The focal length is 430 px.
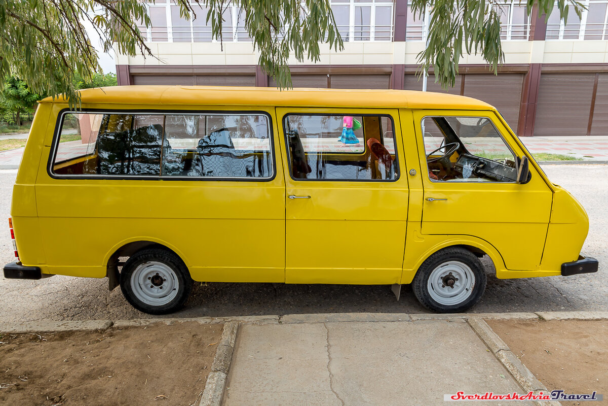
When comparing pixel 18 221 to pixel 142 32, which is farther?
pixel 142 32

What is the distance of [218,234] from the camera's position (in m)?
3.97

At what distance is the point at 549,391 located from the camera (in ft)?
9.85

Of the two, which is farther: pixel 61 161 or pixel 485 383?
pixel 61 161

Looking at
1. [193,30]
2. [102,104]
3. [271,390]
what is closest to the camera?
[271,390]

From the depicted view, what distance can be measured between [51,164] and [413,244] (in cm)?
340

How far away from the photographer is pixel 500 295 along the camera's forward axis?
478 centimetres

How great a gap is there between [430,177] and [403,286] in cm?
157

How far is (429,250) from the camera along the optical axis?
4.00 m

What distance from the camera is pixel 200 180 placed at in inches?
154

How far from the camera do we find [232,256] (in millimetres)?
4051

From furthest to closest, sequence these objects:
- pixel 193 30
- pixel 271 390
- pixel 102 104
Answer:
pixel 193 30, pixel 102 104, pixel 271 390

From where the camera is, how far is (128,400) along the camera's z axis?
295 centimetres

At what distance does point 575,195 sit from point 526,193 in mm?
6490

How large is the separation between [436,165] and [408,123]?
659mm

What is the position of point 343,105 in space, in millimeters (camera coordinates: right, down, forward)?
(354, -880, 3844)

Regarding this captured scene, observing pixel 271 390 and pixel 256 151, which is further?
pixel 256 151

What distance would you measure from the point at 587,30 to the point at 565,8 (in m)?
23.7

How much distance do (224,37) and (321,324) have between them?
1944cm

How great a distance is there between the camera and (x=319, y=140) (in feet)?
13.5

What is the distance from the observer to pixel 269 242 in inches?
157

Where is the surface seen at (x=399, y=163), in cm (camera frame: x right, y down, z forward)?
(88, -36, 392)

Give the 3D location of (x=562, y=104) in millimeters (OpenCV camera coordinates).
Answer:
(12913, -4904, 21312)
